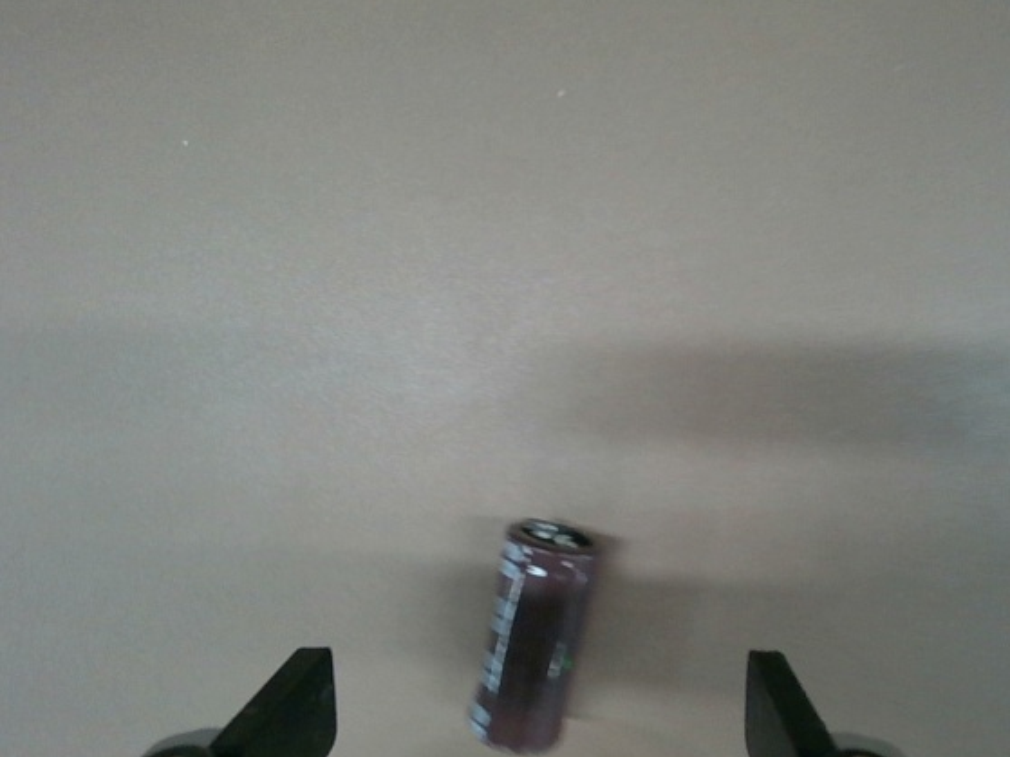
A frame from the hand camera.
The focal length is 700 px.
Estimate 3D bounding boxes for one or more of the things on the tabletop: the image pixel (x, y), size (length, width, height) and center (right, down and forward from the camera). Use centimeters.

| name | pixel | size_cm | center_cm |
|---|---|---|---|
| dark purple battery | [546, 571] | [6.3, 2.6, 2.7] | [1.0, 7.6, 20.7] |

